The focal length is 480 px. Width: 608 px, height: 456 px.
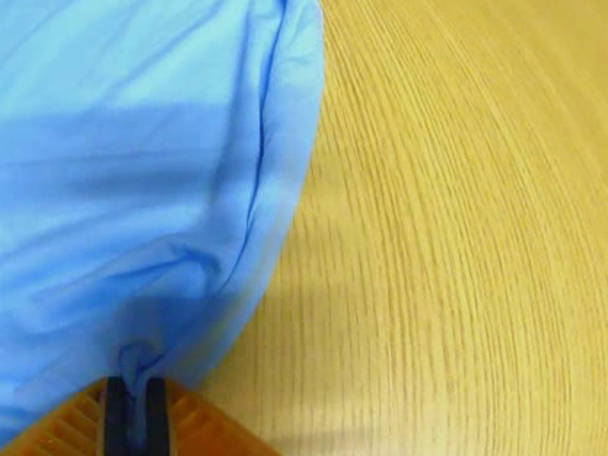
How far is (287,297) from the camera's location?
0.167 meters

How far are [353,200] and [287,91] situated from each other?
0.066m

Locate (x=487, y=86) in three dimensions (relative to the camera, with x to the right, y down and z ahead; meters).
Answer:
(0.110, -0.082, 0.240)

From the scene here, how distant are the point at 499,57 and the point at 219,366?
0.816 feet

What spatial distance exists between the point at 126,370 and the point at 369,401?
0.084m

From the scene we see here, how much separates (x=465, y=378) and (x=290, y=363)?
6.8 cm

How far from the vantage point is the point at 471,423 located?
6.05 inches

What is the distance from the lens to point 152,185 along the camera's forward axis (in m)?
0.178

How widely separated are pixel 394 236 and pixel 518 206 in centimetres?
6.9

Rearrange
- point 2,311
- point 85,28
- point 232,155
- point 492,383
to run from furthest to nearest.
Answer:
point 85,28 > point 232,155 > point 492,383 > point 2,311

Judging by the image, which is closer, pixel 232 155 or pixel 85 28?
pixel 232 155

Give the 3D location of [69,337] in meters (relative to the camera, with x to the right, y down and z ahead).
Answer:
(-0.077, 0.045, 0.142)

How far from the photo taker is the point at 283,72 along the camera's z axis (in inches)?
8.51

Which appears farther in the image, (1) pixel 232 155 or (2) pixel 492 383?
(1) pixel 232 155

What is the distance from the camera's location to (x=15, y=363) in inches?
5.26

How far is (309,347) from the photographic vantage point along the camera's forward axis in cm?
16.0

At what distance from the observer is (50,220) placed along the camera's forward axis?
16.1 centimetres

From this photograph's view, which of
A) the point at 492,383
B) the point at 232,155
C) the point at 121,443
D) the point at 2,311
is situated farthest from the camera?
the point at 232,155

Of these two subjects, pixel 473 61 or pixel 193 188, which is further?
pixel 473 61

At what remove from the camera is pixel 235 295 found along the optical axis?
0.524 feet

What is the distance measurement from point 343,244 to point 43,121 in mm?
148

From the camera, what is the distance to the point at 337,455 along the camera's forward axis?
0.143 meters

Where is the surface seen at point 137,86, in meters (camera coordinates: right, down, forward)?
(-0.076, -0.077, 0.202)
